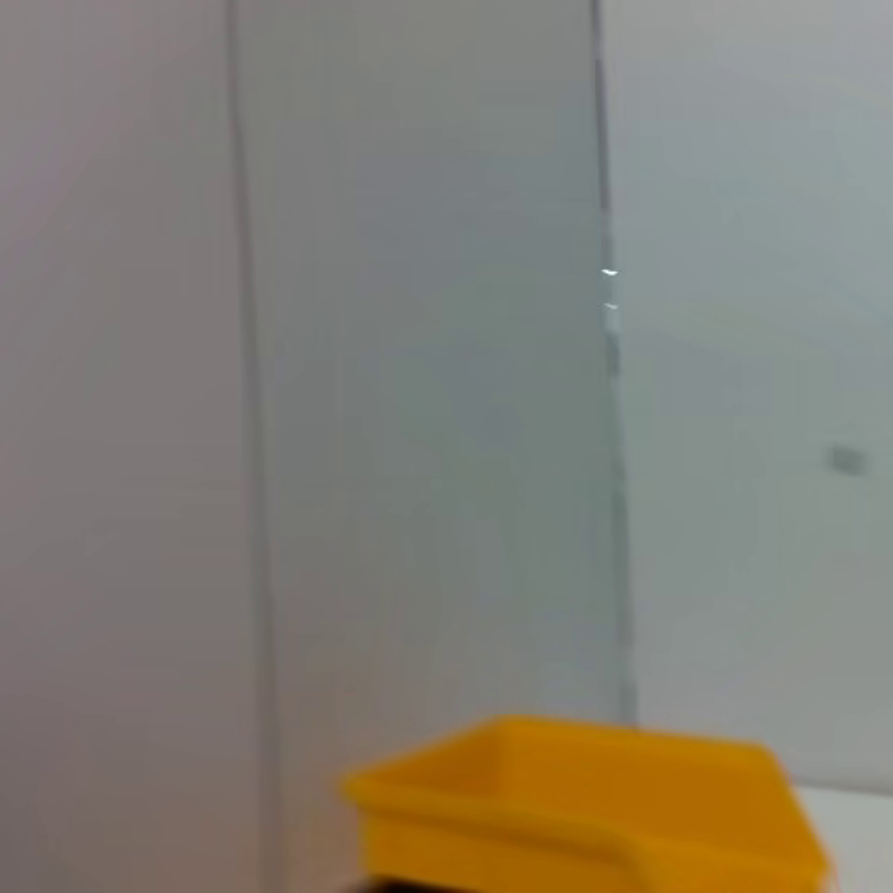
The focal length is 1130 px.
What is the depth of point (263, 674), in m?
0.638
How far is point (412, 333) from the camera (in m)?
0.750
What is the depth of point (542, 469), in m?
0.874
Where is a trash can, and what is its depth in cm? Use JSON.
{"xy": [596, 799], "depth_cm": 65.5}
